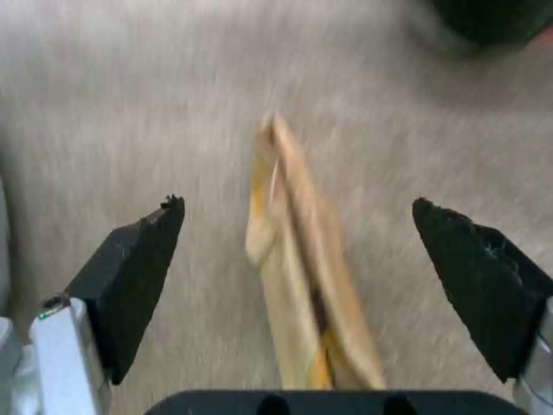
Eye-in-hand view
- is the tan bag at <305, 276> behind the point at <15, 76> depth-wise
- No.
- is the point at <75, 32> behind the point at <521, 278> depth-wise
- Yes.
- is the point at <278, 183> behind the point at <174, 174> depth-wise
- No.
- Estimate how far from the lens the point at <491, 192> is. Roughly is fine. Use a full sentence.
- By my estimate, the point at <491, 192> is 25 cm from the camera.
